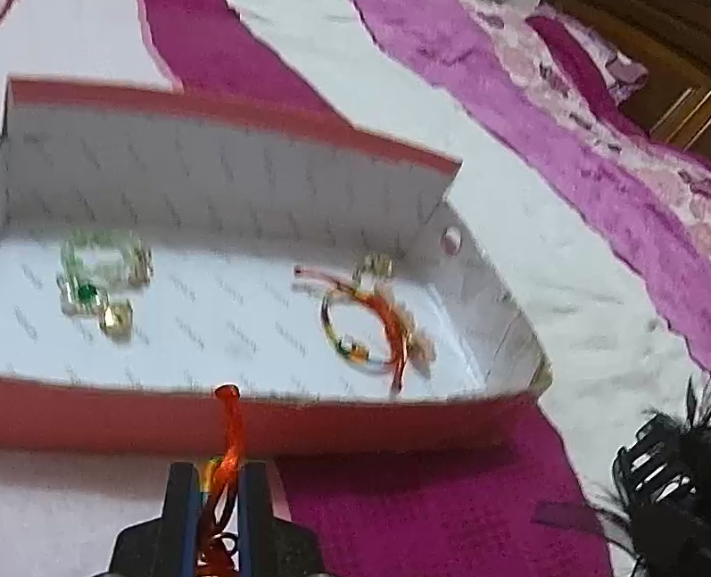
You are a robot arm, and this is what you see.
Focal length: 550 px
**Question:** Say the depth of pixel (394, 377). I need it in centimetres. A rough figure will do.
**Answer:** 28 cm.

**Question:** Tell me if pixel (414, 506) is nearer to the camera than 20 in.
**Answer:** Yes.

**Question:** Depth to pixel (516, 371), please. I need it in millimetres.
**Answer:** 287 mm.

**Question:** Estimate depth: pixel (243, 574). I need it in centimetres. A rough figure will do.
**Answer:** 8 cm.

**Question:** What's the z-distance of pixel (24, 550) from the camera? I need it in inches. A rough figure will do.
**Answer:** 6 in.

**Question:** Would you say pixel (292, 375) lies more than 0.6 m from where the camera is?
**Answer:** No.

